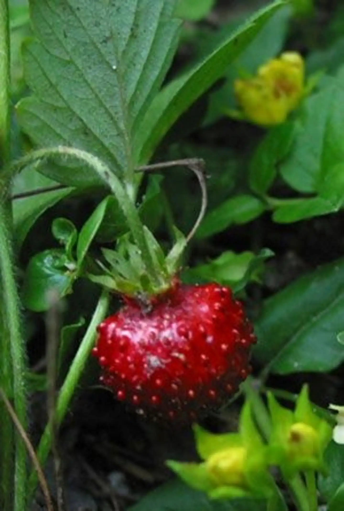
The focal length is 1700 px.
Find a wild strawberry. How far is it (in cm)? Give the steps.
Location: (177, 351)
Opposite edges: (102, 374), (250, 328)
Span in pixels = sqrt((250 - 102)**2 + (374 - 328)**2) = 155 px
Real span ~ 1.4 cm
Distance from the camera = focal length * real span / span in pixels = 1700 * 1.4 / 155 = 15.4 cm
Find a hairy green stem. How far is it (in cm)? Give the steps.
Location: (70, 386)
Opposite edges: (27, 494), (105, 292)
Span in pixels = sqrt((105 - 27)**2 + (494 - 292)**2) = 217 px
Real span ~ 2.1 cm
Distance from the camera = focal length * real span / span in pixels = 1700 * 2.1 / 217 = 16.5 cm
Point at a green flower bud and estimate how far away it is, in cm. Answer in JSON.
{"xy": [297, 436], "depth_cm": 14.3}
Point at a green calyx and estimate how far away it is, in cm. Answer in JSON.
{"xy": [136, 267], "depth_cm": 15.9}
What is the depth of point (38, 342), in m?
0.195
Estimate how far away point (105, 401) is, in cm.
19.1
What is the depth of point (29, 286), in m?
0.167
